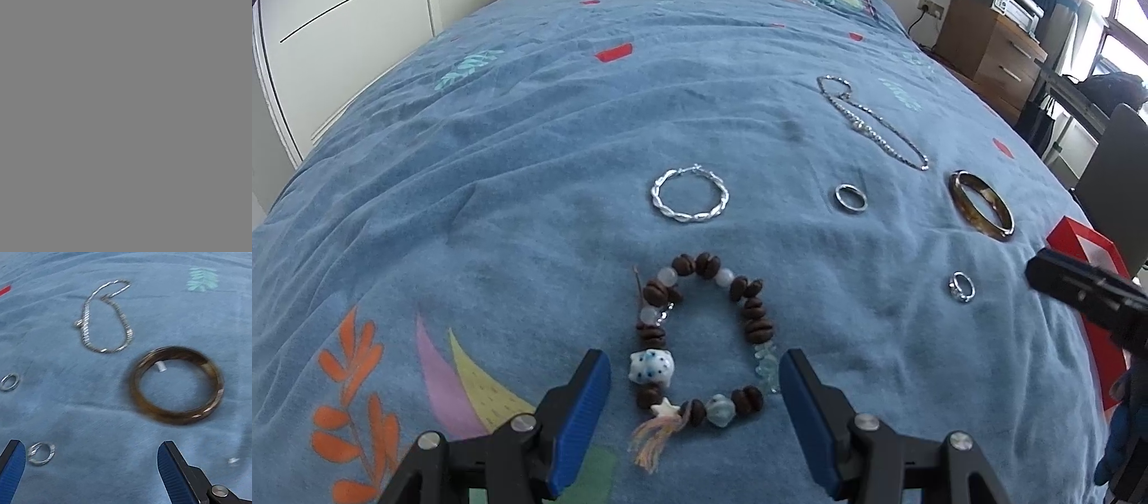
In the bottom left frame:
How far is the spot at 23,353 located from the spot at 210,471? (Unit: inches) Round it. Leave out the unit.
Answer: 8
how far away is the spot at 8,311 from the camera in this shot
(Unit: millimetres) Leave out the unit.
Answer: 299
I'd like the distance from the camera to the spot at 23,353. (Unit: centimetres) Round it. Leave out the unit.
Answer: 23
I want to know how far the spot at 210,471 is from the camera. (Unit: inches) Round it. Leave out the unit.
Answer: 5
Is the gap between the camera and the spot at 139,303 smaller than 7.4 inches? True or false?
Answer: false
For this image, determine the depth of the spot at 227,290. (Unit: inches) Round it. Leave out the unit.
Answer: 11
